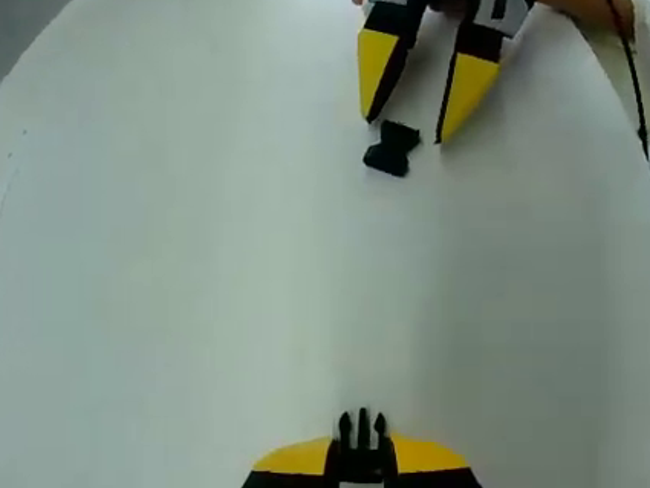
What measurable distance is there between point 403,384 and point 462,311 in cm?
4.2

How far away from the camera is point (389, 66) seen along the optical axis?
0.484ft

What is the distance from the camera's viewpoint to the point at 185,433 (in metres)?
0.128

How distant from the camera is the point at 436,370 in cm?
12.4

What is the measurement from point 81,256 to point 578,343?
11.57 inches

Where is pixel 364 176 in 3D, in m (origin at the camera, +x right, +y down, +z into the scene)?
(0.019, -0.034, 0.158)

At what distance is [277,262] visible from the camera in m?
0.149

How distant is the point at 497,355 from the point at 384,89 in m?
0.140

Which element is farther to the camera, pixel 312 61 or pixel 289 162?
pixel 312 61

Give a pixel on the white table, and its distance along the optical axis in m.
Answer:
[153, 286], 0.155 m

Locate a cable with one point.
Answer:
(633, 74)

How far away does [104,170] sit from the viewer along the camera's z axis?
0.631 ft

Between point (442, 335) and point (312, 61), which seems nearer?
point (442, 335)

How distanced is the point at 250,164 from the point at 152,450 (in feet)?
0.531

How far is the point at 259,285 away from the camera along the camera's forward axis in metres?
0.147

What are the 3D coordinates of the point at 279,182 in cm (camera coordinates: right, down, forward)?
(-2.4, -3.2, 16.4)

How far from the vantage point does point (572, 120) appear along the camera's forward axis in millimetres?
159

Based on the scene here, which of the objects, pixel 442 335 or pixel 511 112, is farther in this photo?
pixel 511 112

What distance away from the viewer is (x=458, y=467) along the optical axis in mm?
69
